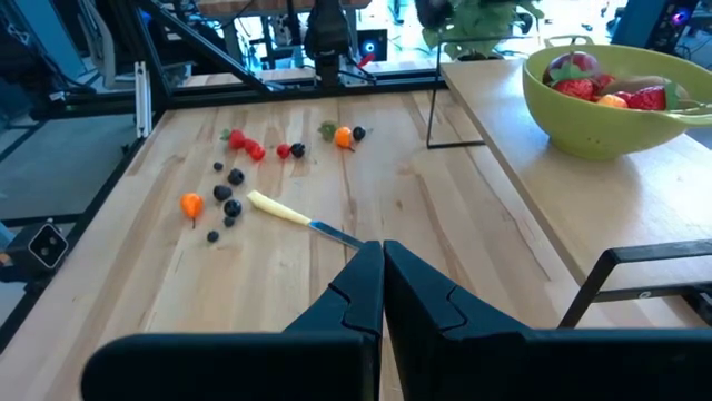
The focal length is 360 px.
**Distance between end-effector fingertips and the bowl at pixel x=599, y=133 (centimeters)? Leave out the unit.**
26

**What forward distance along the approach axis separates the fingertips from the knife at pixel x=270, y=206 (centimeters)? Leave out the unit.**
38

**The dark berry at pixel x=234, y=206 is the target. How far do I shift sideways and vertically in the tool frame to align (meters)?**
left: 0.18 and down: 0.13

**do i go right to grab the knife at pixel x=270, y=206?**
no

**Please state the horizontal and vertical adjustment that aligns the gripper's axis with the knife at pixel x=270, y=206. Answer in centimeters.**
left: 13 and down: 13

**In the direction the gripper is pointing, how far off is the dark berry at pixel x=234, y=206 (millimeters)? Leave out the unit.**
371

